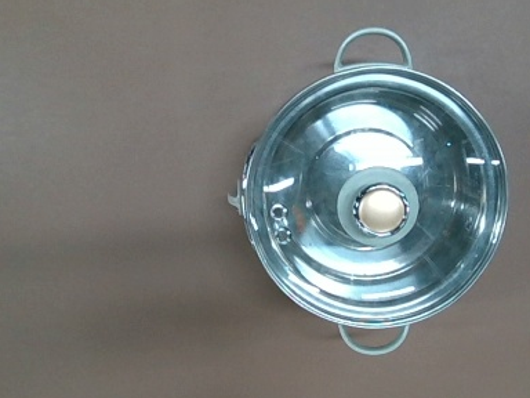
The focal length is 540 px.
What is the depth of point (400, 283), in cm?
56.1
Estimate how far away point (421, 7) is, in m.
0.590
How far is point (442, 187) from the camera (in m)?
0.575
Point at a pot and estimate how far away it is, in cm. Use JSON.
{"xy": [378, 209], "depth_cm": 44.1}
